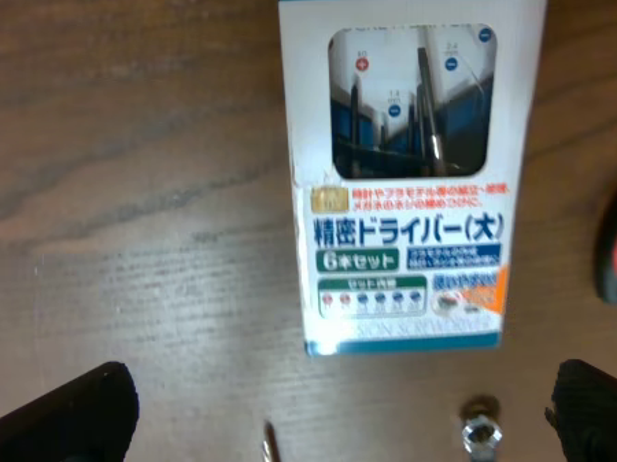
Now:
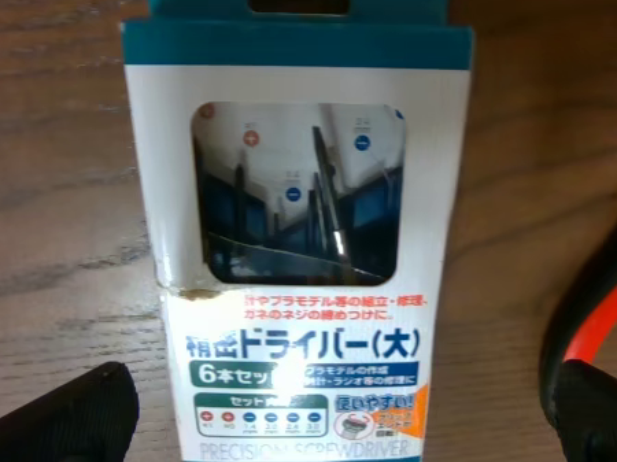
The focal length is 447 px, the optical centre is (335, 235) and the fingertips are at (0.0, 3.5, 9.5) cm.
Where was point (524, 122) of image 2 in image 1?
[584, 41]
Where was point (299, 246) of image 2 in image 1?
[403, 150]
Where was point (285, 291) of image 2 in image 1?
[397, 183]
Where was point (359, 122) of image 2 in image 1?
[449, 47]
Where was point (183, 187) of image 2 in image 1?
[319, 101]
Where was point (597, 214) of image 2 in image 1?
out of view
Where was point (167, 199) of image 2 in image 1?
[307, 111]
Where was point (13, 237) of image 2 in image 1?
[161, 163]
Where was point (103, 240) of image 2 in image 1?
[234, 161]
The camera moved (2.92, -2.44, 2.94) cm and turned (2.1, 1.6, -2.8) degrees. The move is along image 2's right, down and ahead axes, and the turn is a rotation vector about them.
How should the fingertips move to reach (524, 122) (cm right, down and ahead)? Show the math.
Same point in image 1: (584, 41)
Lens distortion: small
Without the rotation = (584, 41) rotated by (-2.1, -1.6, 2.8) degrees = (573, 75)
Parallax in x = 573 − 524 = 49 px
Pixels from centre = 573 − 335 = 238 px
Depth = (focal length × move right − pixels from centre × move ahead) ÷ parallax = (447 × 2.92 − 238 × 2.94) ÷ 49 = (1305.24 − 699.72) ÷ 49 = 605.52 ÷ 49 = 12.4 cm
Right of the camera = (x − centre x) × depth ÷ focal length = (524 − 335) × 12.4 ÷ 447 = 5.2 cm
Down from the camera = (y − centre y) × depth ÷ focal length = (122 − 235) × 12.4 ÷ 447 = -3.1 cm
From the fingertips = (right, down, depth) − fingertips = (5.2, -3.1, 12.4) − (0.0, 3.5, 9.5) = (5.2, -6.6, 2.9) cm
If I closed now, would that point be between the fingertips? no
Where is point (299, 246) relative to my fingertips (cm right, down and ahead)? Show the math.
Same point in image 1: (403, 150)
Lens distortion: small
Without the rotation = (403, 150) rotated by (-2.1, -1.6, 2.8) degrees = (394, 170)
Parallax in x = 394 − 299 = 95 px
Pixels from centre = 394 − 335 = 59 px
Depth = (focal length × move right − pixels from centre × move ahead) ÷ parallax = (447 × 2.92 − 59 × 2.94) ÷ 95 = (1305.24 − 173.46) ÷ 95 = 1131.78 ÷ 95 = 11.9 cm
Right of the camera = (x − centre x) × depth ÷ focal length = (299 − 335) × 11.9 ÷ 447 = -1.0 cm
Down from the camera = (y − centre y) × depth ÷ focal length = (246 − 235) × 11.9 ÷ 447 = 0.3 cm
From the fingertips = (right, down, depth) − fingertips = (-1.0, 0.3, 11.9) − (0.0, 3.5, 9.5) = (-1.0, -3.2, 2.4) cm
If I closed now, would that point be between the fingertips? no
